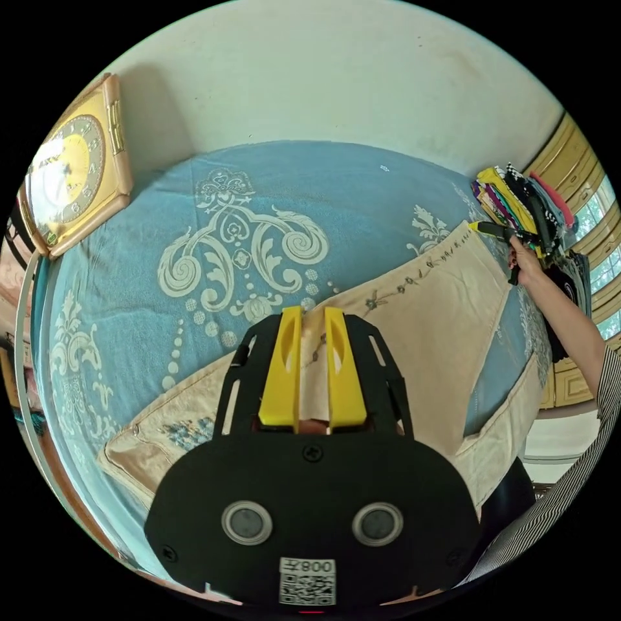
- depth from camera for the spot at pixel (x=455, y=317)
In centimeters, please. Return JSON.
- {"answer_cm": 27.5}
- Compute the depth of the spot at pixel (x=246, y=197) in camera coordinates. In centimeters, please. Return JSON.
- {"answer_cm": 28.1}
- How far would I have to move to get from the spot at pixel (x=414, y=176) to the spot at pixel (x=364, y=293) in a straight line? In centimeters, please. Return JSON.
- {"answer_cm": 51.4}
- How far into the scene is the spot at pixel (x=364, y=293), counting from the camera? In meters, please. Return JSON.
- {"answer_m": 0.243}
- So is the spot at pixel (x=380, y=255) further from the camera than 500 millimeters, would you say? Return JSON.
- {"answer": false}
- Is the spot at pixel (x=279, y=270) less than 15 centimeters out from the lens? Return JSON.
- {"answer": false}
